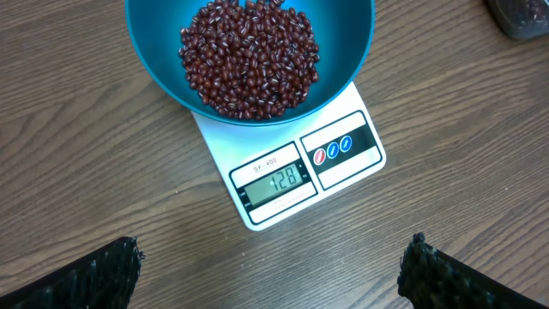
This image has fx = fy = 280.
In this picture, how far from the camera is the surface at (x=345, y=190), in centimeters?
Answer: 28.2 cm
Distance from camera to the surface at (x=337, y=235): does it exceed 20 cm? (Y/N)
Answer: Y
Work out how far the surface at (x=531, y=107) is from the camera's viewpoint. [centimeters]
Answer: 31.0 cm
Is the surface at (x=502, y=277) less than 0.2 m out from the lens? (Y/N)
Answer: N
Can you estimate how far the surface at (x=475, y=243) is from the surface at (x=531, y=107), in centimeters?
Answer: 16.7 cm
